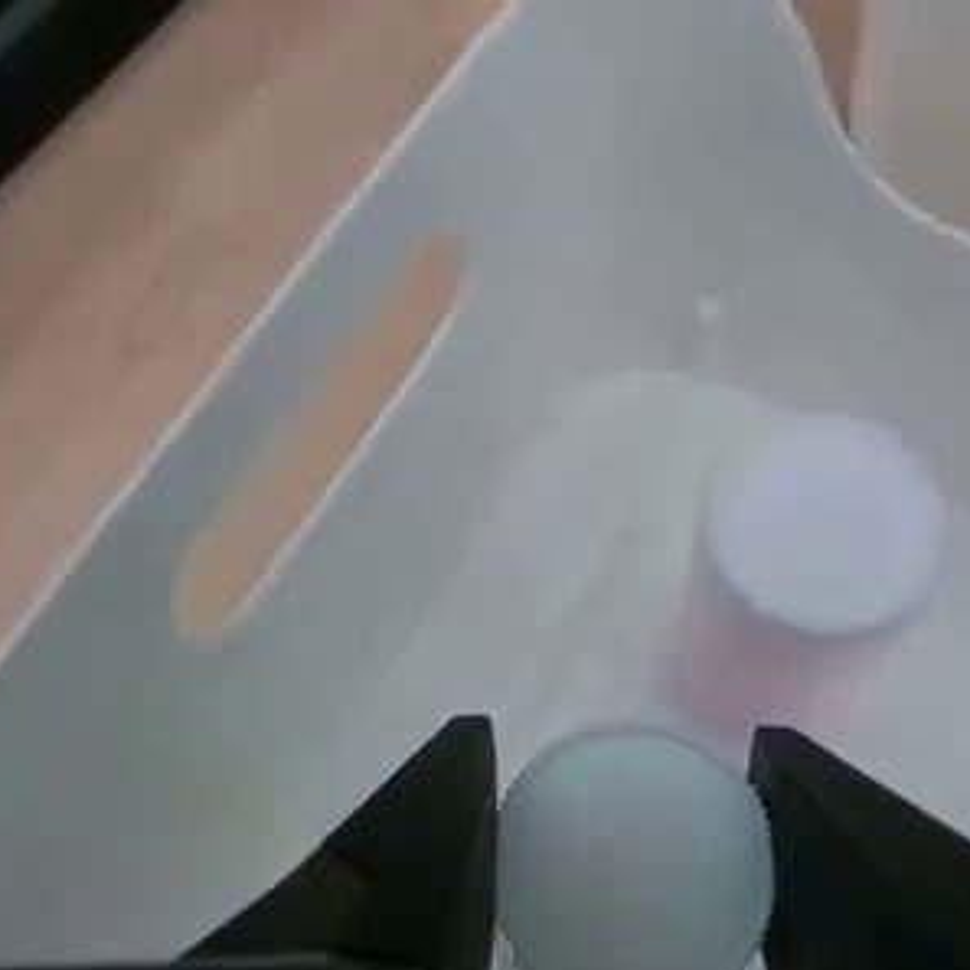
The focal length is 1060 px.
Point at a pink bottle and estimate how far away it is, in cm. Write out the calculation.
Location: (811, 563)
Endpoints: (707, 491), (873, 658)
Apparent size = sqrt((873 - 707)^2 + (658 - 491)^2) = 235 px
Real size ≈ 2.5 cm
Distance from the camera = focal length * real size / apparent size = 1060 * 2.5 / 235 = 11.3 cm
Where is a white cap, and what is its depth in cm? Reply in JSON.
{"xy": [628, 880], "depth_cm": 9.3}
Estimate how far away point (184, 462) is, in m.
0.101
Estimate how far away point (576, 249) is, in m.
0.141
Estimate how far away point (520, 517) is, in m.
0.165
